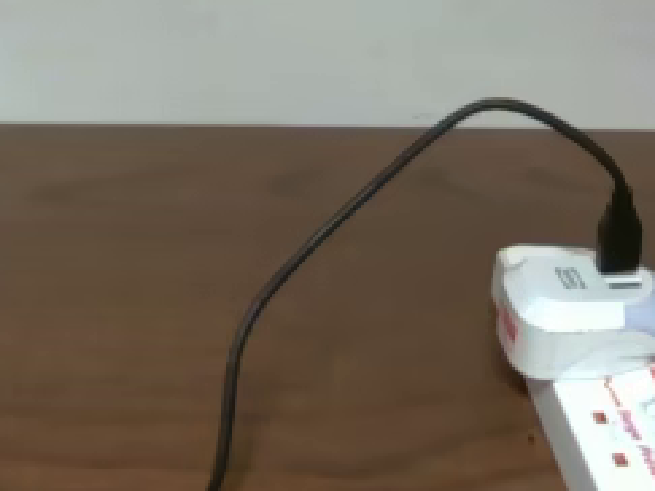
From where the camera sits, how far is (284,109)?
61.5cm

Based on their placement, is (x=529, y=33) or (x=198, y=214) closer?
(x=198, y=214)

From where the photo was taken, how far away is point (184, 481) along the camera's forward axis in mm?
326

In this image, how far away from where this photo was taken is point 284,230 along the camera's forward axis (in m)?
0.492

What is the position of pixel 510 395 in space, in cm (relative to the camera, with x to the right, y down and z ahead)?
(7.9, 6.4, 37.3)

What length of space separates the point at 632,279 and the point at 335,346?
13.4 centimetres

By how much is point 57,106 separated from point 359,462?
37.9cm

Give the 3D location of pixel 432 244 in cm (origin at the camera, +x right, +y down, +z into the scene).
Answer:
(5.8, -0.1, 48.4)

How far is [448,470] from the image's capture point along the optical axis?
0.333 m

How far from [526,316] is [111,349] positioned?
184 mm

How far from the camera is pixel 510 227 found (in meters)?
0.501

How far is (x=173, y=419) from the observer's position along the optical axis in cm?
35.6

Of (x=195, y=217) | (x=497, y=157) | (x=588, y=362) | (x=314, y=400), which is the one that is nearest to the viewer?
(x=588, y=362)

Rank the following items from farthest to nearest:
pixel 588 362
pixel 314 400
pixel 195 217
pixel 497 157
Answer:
pixel 497 157
pixel 195 217
pixel 314 400
pixel 588 362

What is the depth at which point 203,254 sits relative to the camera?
0.467 metres

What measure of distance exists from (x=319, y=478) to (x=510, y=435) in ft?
0.266

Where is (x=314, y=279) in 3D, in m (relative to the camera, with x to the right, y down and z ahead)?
(-0.007, 0.017, 0.450)

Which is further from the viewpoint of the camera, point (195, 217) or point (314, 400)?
point (195, 217)

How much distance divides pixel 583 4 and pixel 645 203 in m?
0.148

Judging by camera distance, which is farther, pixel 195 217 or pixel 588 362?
pixel 195 217

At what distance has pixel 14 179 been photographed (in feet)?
1.772

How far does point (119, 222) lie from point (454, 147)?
0.766ft

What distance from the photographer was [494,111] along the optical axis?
62.8 centimetres
